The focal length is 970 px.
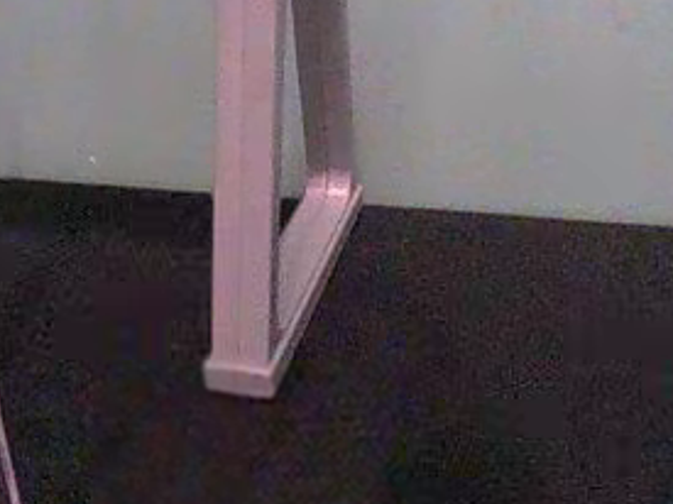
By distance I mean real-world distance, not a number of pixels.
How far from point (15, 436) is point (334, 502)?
0.364 feet

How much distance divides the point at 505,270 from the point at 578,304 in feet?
0.130

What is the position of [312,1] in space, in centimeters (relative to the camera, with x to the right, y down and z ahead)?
(-1.1, -10.1, 40.0)

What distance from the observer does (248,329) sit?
1.087 ft

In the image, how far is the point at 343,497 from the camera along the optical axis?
0.943 feet

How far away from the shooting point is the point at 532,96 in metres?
0.453

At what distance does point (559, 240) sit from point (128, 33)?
0.231m

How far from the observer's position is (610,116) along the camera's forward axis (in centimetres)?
45.1

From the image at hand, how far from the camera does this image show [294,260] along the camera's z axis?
404 millimetres

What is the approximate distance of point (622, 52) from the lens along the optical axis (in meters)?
0.438

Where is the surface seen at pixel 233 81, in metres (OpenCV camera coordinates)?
(-0.034, -0.055, 0.315)

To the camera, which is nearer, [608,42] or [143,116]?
[608,42]

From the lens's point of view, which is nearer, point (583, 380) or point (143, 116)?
point (583, 380)

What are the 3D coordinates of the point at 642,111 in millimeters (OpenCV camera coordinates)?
(135, -62, 447)

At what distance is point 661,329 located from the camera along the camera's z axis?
0.378 meters

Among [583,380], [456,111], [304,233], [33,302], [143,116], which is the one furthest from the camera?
[143,116]

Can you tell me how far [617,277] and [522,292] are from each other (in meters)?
0.043

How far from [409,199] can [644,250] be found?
0.112 metres

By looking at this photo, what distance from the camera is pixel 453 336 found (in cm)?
37.2

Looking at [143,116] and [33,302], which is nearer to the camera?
[33,302]

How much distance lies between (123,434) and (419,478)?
0.099 meters

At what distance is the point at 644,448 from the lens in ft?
1.019

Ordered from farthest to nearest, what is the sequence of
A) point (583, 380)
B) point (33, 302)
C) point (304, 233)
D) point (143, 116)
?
point (143, 116), point (304, 233), point (33, 302), point (583, 380)
